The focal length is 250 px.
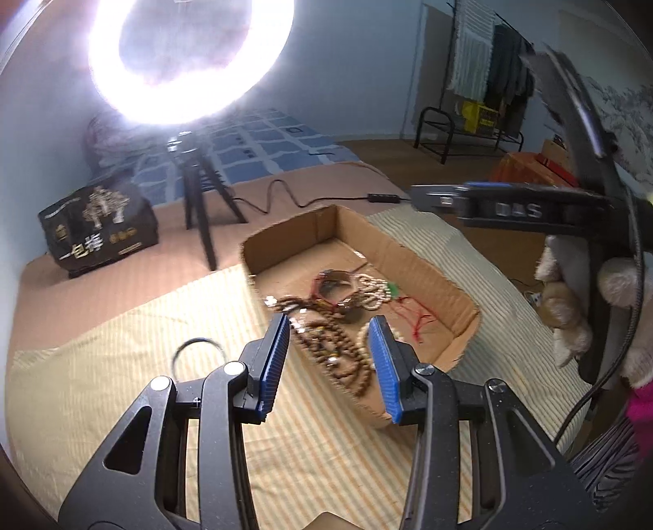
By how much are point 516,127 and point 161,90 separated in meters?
2.67

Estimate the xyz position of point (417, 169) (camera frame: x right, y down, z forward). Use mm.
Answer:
(578, -559, 1472)

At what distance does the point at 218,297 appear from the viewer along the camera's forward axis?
304mm

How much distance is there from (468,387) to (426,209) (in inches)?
4.86

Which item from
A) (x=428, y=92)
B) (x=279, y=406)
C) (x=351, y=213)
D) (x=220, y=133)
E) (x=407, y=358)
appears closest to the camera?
(x=407, y=358)

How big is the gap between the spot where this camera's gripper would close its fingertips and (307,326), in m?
0.16

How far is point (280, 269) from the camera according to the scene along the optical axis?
34.0 centimetres

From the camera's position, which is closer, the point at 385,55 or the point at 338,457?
the point at 338,457

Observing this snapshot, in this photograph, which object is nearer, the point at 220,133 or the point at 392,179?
the point at 220,133

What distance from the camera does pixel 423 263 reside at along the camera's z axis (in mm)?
289

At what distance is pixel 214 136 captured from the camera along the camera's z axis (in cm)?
85.4

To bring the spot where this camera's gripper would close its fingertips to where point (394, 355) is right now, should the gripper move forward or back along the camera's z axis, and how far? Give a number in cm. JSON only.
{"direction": "back", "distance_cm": 4.4}

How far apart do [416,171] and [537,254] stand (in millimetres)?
887

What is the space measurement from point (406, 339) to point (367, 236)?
0.15 meters

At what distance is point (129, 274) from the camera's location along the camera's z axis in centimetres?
31.9

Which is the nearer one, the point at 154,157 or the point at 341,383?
the point at 341,383

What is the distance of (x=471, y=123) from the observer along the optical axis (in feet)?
5.18

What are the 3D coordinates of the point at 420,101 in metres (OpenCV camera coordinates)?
(0.800, -1.333, 1.745)

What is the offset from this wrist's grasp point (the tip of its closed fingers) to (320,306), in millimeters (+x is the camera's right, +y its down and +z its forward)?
(-8, 22, 157)

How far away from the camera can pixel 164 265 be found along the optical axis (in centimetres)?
34.2

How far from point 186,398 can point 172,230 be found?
0.43m

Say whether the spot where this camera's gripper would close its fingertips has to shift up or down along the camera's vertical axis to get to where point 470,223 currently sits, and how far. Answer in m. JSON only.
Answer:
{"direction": "up", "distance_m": 0.051}

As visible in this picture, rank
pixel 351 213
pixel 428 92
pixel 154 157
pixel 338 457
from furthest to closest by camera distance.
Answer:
pixel 428 92 > pixel 154 157 > pixel 351 213 > pixel 338 457

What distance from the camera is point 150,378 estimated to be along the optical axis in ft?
0.69

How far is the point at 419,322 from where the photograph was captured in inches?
11.27

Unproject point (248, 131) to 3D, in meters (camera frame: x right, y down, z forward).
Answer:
(-0.324, -0.519, 0.908)

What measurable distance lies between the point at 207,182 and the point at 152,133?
55.5 centimetres
